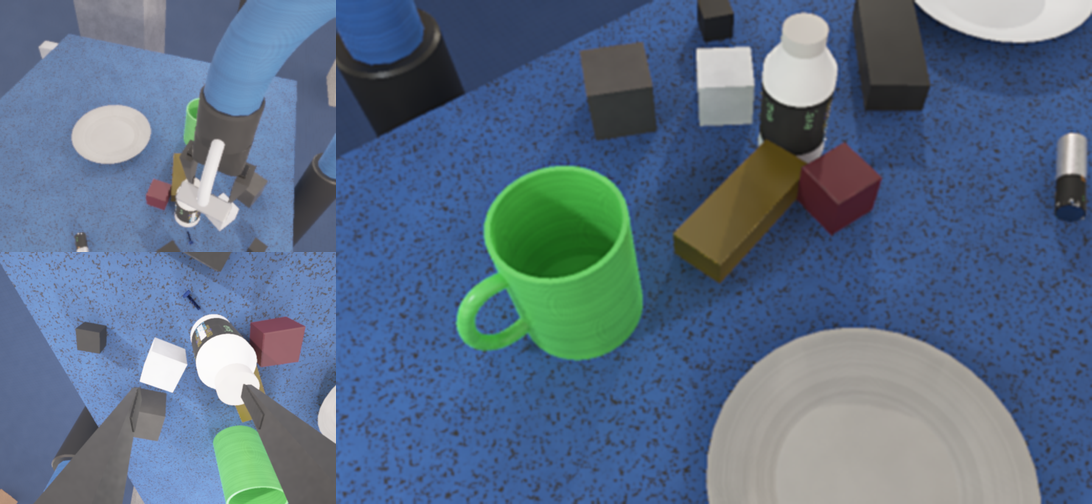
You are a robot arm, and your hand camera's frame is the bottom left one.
> Say which of the block seen at x=276, y=341 and the cube seen at x=164, y=365 is closer to the gripper's fingertips.
A: the cube
B: the block
A: the cube
> Work out how the tool tip must move in its own frame to touch the bolt seen at x=191, y=299.
A: right: 0.4 in, then up: 1.4 in, then forward: 4.9 in
B: right: 0.4 in, then down: 1.4 in, then forward: 4.9 in
A: right: 0.4 in, then up: 1.4 in, then forward: 4.9 in
> Which horizontal and vertical shift centers the end effector on the mug seen at x=246, y=471?
A: left: 3.6 in, then down: 6.7 in
B: right: 3.6 in, then up: 6.7 in
C: left: 3.6 in, then up: 6.7 in
D: right: 3.6 in, then down: 6.7 in
D: right: 3.6 in, then down: 6.7 in
